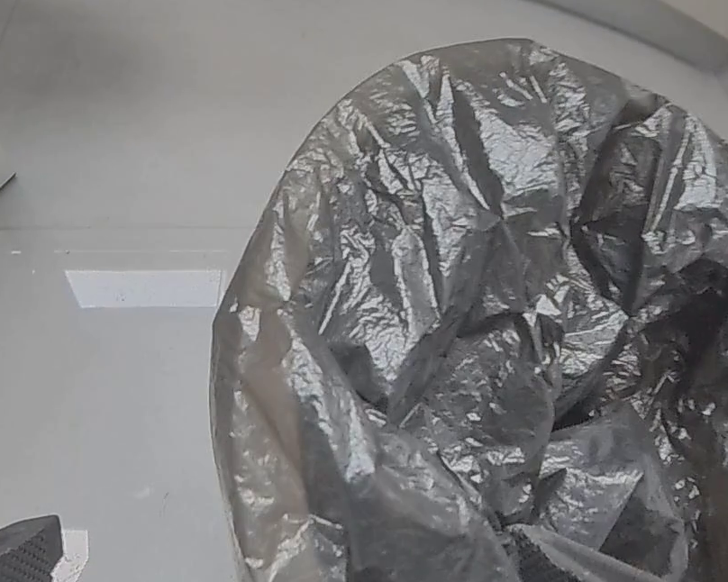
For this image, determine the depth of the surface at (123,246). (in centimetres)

roughly 31.7 centimetres

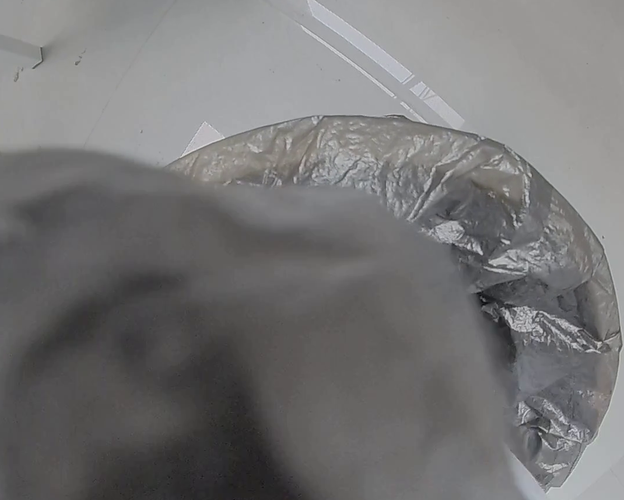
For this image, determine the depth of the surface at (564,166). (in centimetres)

roughly 29.6 centimetres

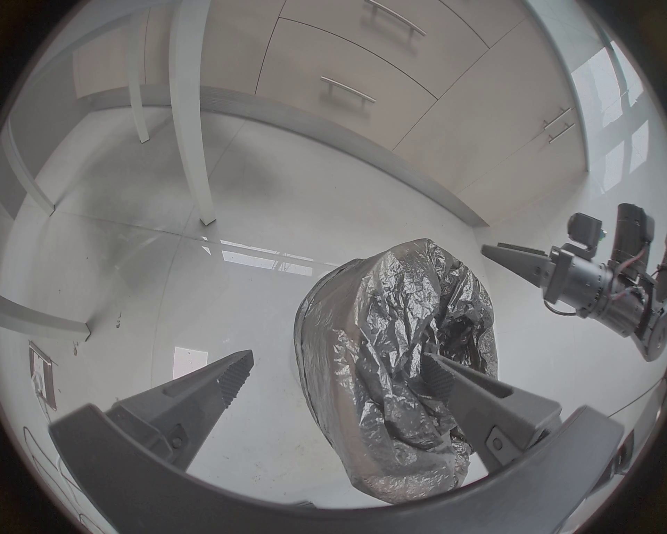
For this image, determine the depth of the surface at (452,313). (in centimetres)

roughly 17.3 centimetres

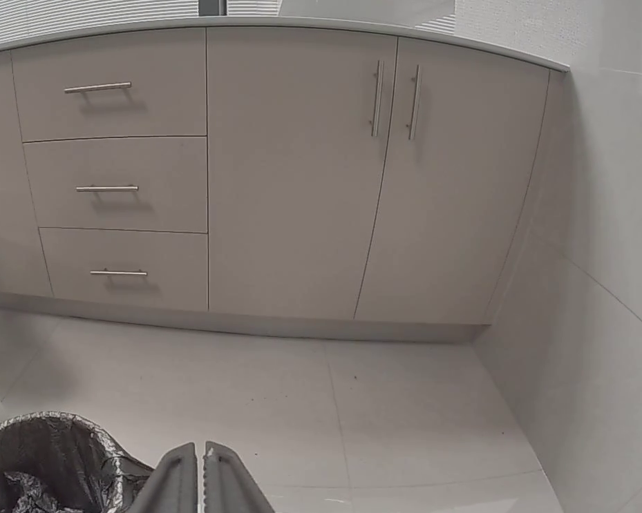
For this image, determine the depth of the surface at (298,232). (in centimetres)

roughly 82.2 centimetres

